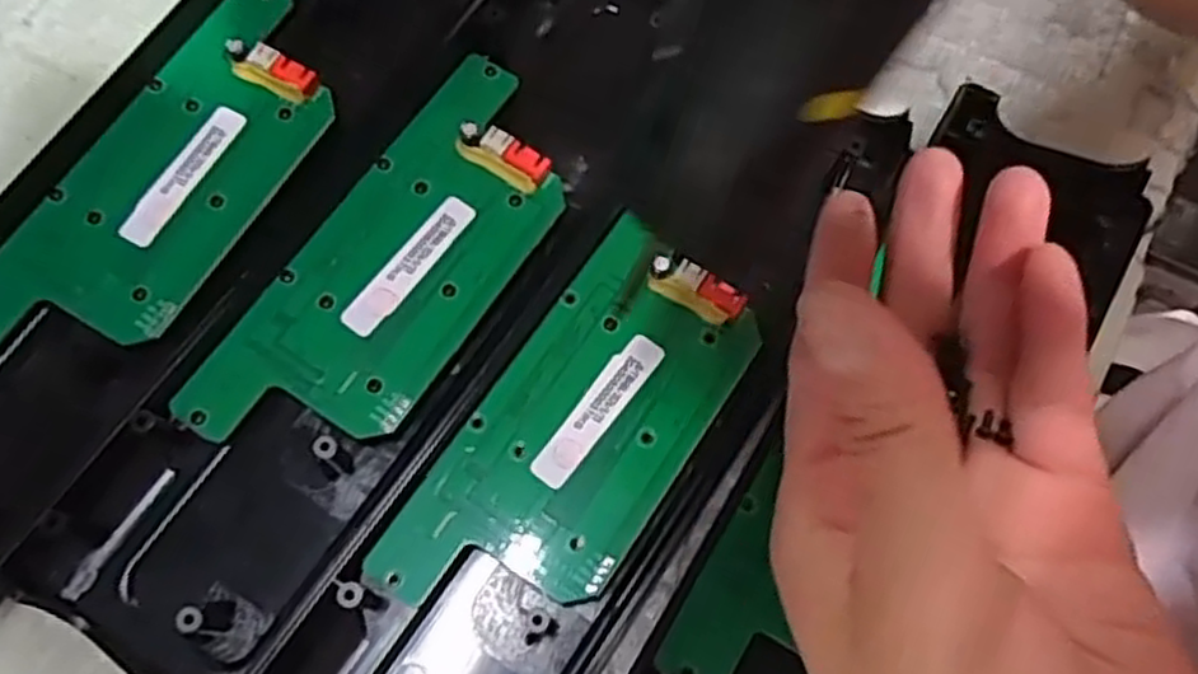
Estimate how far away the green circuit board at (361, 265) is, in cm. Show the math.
Endpoints: (516, 78), (205, 440)
True size ~ 13.6 cm
Apparent size = sqrt((516 - 205)**2 + (440 - 78)**2) = 477 px
Focal length ~ 910 px
Depth = focal length * true size / apparent size = 910 * 13.6 / 477 = 25.9 cm
